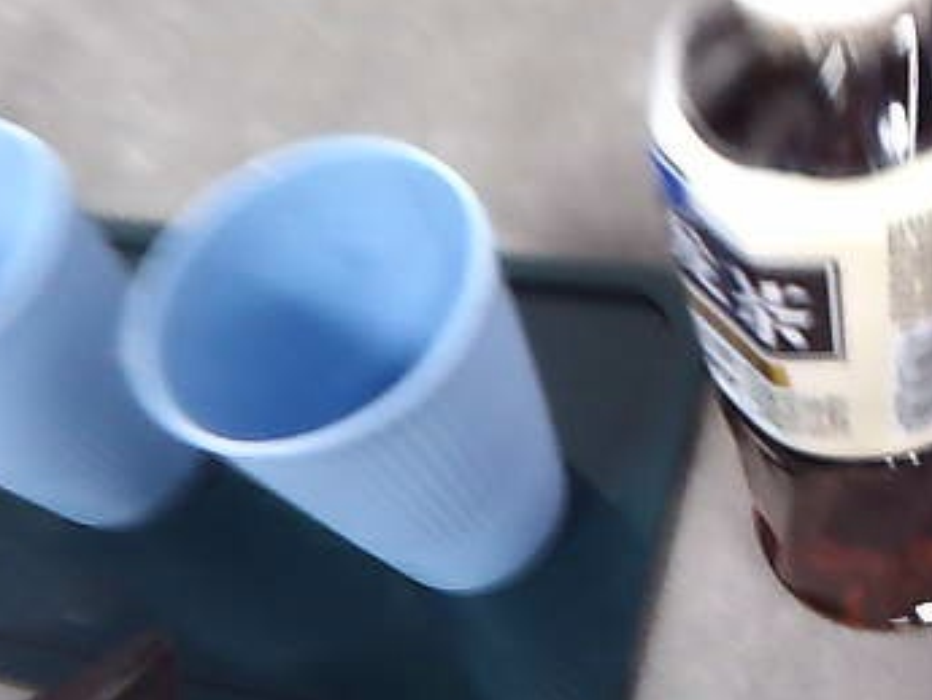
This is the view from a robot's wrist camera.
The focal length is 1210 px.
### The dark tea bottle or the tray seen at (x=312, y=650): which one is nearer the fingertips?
dark tea bottle

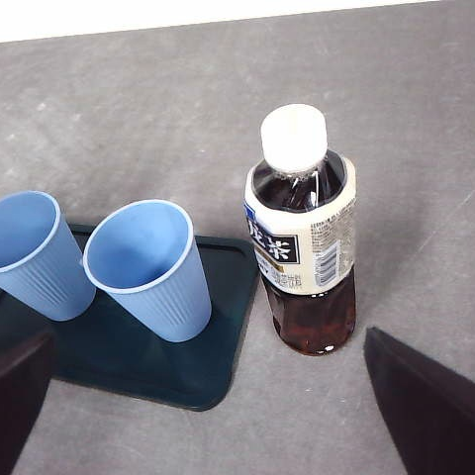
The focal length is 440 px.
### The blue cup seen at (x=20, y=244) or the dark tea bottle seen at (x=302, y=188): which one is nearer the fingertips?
dark tea bottle

